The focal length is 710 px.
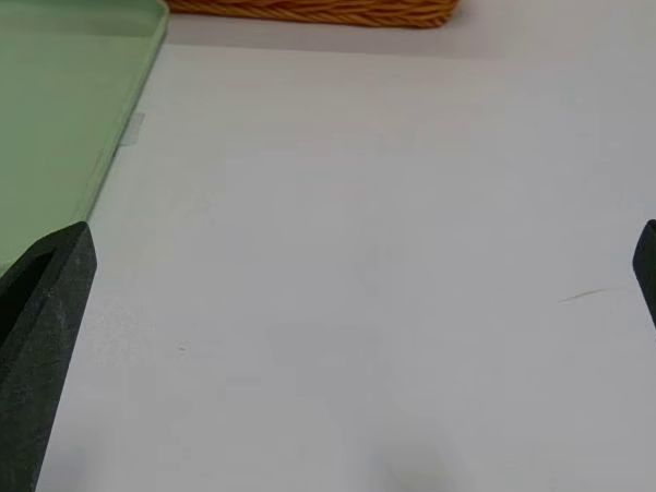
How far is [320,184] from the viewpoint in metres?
0.32

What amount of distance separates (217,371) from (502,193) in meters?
0.16

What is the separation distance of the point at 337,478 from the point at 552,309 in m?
0.11

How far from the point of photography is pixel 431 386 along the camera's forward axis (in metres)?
0.24

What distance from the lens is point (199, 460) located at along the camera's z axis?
0.21m

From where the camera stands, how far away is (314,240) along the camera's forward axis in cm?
29.1

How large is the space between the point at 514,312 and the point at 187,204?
0.14m

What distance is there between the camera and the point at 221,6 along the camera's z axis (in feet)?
1.48

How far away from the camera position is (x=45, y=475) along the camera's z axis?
20.2 centimetres

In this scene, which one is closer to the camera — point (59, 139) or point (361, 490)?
point (361, 490)

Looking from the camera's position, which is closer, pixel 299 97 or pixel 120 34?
pixel 299 97

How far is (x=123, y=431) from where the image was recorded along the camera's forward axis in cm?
21.5

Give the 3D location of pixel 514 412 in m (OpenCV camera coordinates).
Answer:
(0.061, 0.055, 0.232)

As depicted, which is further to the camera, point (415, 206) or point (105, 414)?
point (415, 206)

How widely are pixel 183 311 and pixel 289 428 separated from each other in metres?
0.06

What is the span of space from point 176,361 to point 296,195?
0.10 m

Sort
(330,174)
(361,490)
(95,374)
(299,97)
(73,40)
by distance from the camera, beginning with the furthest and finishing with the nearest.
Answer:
1. (73,40)
2. (299,97)
3. (330,174)
4. (95,374)
5. (361,490)

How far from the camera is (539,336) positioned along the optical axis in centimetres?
25.9

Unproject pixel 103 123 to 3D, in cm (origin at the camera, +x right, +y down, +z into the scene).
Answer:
(-11.0, -6.0, 34.4)

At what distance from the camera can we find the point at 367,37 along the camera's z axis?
44.3cm

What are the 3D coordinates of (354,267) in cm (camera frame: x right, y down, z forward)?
(1.0, 0.9, 28.0)

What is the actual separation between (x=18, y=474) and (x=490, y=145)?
30.6cm

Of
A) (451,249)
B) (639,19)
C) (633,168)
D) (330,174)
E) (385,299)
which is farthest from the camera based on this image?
(639,19)
